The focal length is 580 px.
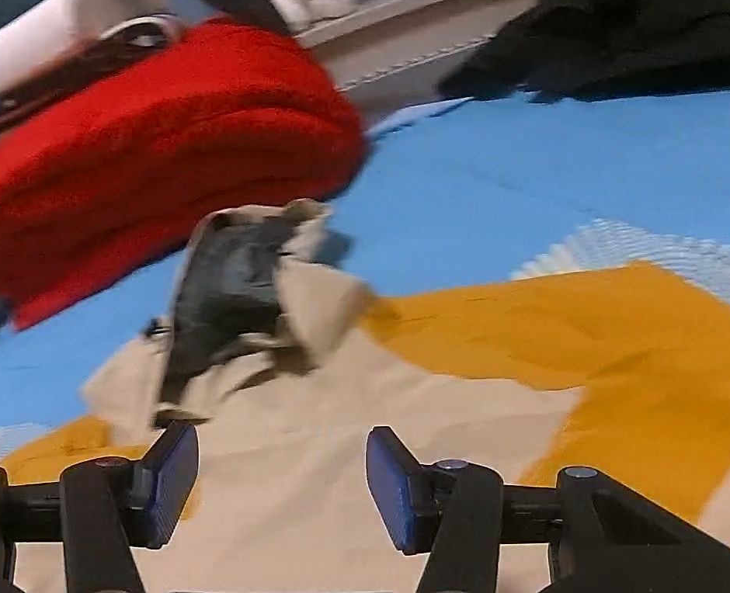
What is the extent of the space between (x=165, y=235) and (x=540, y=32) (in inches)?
25.91

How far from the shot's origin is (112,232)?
0.727m

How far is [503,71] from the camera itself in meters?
0.836

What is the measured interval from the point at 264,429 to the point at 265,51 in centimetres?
53.0

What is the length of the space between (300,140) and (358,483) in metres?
0.462

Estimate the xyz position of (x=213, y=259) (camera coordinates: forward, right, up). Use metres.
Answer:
(0.481, -0.129, 0.032)

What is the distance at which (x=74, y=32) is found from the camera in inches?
25.67

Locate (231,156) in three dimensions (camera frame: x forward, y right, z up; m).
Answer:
(0.679, -0.161, 0.172)

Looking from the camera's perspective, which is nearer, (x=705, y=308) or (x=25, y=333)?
(x=705, y=308)

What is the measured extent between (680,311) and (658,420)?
0.332 ft

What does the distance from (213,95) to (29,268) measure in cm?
37.4

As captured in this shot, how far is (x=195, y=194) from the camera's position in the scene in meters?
0.708

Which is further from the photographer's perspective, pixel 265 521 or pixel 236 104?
pixel 236 104

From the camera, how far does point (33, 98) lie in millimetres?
704

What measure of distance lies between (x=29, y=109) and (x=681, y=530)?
34.80 inches

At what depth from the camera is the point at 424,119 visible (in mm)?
845

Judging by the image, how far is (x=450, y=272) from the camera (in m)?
0.500

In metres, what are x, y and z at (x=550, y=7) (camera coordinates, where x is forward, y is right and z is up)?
(0.793, 0.302, 0.445)

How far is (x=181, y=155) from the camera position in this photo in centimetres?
66.1

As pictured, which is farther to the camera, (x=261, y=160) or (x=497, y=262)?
(x=261, y=160)

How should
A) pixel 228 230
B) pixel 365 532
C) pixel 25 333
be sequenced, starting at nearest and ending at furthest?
pixel 365 532, pixel 228 230, pixel 25 333

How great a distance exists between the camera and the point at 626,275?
38.9 cm

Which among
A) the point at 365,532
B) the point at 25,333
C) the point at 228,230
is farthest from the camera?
the point at 25,333
